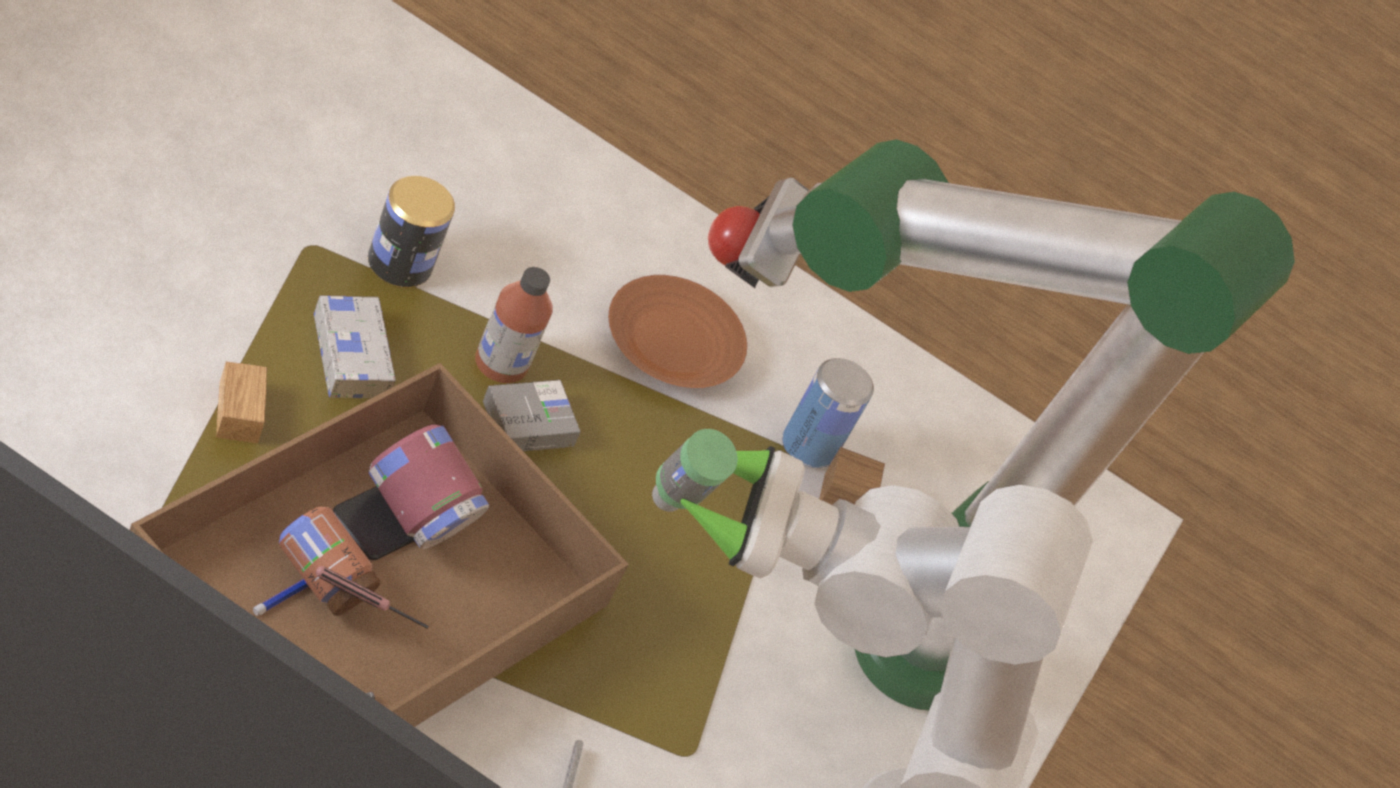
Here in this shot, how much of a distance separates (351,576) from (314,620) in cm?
6.7

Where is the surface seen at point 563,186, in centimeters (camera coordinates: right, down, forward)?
(-16.0, -24.3, 313.5)

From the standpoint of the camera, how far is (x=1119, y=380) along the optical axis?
2444 mm

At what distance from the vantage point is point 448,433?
111.56 inches

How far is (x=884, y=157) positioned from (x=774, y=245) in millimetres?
180

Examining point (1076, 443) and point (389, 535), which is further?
point (389, 535)

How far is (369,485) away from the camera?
2.76 meters

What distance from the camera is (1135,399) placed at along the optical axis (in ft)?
8.05

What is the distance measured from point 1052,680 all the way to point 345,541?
0.80m

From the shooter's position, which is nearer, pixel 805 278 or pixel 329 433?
pixel 329 433

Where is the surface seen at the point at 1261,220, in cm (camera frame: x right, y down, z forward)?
(49.5, -15.3, 235.8)

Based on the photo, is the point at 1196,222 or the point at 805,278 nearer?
the point at 1196,222

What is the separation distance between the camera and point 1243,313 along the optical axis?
7.624 feet

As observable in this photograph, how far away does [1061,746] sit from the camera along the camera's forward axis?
3.83 meters

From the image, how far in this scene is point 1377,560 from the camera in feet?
14.02

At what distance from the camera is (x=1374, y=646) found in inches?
163.42

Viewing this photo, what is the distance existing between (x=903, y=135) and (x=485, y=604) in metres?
2.03

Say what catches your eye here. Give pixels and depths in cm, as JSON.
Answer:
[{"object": "jar", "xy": [328, 551], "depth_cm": 261.0}, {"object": "bottle", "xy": [515, 327], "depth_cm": 284.5}]
